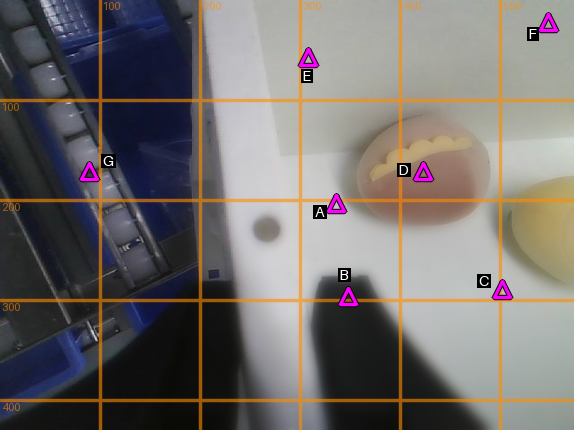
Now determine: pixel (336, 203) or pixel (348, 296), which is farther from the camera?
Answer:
pixel (336, 203)
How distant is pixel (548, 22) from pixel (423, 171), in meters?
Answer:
0.106
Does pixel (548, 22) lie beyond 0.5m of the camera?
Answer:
no
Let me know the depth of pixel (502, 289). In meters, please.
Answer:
0.333
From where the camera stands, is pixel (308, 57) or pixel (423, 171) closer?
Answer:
pixel (308, 57)
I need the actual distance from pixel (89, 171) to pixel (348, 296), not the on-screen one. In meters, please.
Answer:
0.368
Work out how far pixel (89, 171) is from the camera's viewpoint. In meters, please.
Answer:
0.407
